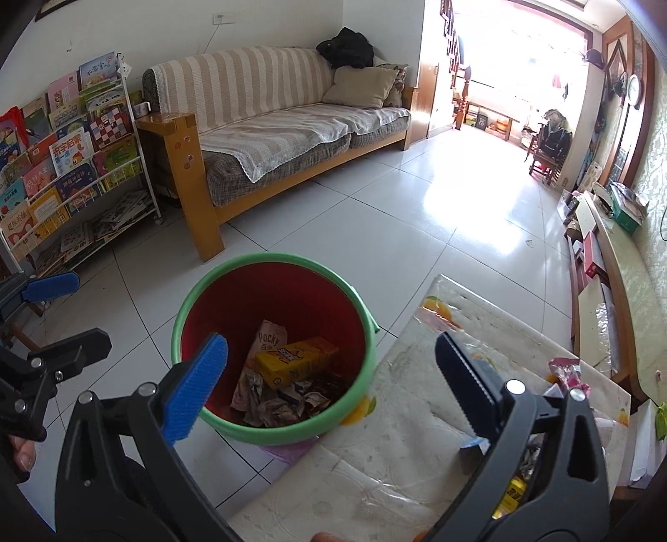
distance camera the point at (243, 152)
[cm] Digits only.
87.6
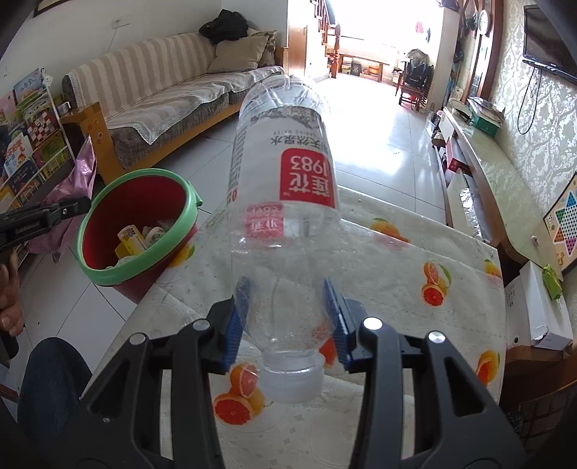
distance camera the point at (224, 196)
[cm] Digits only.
102.8
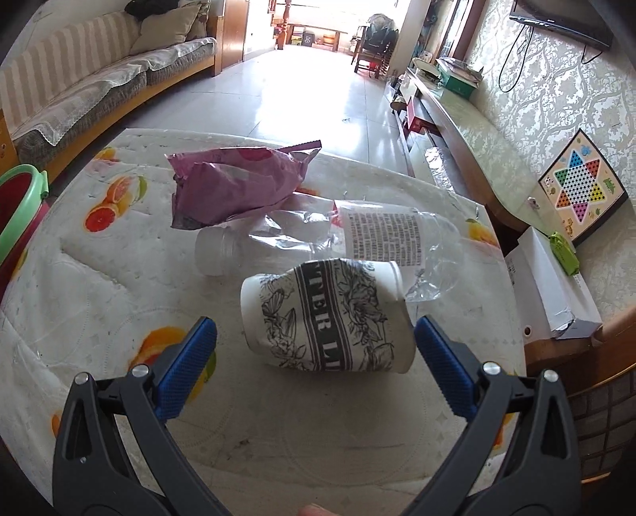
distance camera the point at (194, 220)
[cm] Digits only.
14.3
